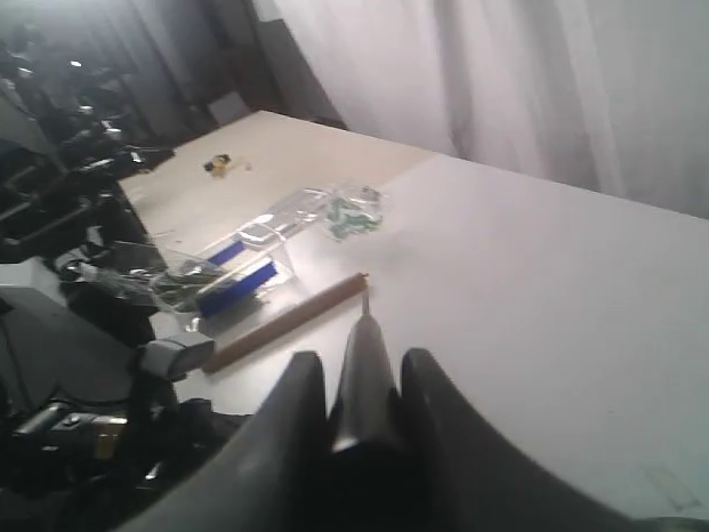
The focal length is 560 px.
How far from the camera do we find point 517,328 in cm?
76.0

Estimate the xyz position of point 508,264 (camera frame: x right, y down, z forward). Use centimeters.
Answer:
(24.4, -0.3, 89.6)

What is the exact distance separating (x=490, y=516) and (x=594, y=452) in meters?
0.58

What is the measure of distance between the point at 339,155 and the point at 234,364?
0.90 metres

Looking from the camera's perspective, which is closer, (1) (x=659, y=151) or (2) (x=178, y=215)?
(1) (x=659, y=151)

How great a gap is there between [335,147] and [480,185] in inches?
26.34

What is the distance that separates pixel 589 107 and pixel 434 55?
15.80 inches

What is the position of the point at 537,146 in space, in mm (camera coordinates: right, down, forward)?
(342, -224, 1054)

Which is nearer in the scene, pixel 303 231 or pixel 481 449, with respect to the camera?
pixel 481 449

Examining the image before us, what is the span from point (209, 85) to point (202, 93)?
0.06 meters

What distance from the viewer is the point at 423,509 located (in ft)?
0.31

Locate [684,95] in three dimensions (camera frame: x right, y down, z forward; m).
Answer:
(0.442, -0.229, 0.756)

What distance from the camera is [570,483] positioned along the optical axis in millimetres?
69

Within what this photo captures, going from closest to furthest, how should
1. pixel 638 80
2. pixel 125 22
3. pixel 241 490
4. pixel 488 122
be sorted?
pixel 241 490 → pixel 638 80 → pixel 488 122 → pixel 125 22

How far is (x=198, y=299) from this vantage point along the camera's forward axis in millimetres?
1022

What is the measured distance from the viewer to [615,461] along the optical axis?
557mm

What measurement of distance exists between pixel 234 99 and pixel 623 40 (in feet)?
8.05

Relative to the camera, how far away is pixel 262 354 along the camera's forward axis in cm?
88.7

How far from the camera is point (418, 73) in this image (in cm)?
127.7

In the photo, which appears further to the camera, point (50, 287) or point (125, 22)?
point (125, 22)

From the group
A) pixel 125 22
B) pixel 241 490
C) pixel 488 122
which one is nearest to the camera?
pixel 241 490

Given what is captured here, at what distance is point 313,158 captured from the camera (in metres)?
1.70

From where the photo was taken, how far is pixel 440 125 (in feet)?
4.27
